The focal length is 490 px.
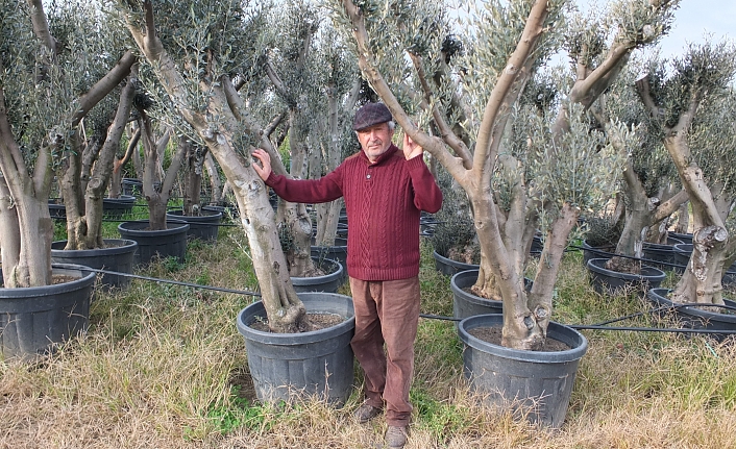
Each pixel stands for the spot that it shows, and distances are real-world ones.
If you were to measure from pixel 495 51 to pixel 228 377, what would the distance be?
2689 millimetres

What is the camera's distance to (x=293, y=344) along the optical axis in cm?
298

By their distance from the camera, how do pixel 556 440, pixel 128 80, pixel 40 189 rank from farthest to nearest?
pixel 128 80, pixel 40 189, pixel 556 440

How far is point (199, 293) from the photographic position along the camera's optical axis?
16.1 ft

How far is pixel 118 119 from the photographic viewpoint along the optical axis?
511 cm

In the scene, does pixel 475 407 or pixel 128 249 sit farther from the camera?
pixel 128 249

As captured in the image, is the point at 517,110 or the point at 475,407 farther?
the point at 517,110

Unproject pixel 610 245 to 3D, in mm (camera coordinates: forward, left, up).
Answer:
(6922, -3421, -294)

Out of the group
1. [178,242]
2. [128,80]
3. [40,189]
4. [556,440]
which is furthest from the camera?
[178,242]

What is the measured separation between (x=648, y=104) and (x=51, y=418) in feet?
18.9

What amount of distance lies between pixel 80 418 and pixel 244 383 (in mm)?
1016

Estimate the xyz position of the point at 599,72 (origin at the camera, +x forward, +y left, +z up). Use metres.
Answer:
(3.31, -1.57, 1.03)

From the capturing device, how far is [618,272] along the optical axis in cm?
573

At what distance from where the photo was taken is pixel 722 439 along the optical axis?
2.89 metres

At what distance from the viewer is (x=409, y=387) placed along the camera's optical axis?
3.00 metres

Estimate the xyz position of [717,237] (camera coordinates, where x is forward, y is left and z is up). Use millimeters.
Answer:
(4418, -3150, -113)

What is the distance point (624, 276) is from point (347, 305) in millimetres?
3545

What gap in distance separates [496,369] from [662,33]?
2.50 metres

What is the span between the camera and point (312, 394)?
10.2ft

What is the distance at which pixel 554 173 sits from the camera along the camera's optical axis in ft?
10.0

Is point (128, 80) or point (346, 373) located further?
point (128, 80)

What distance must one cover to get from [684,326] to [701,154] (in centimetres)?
193

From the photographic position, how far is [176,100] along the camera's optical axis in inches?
118
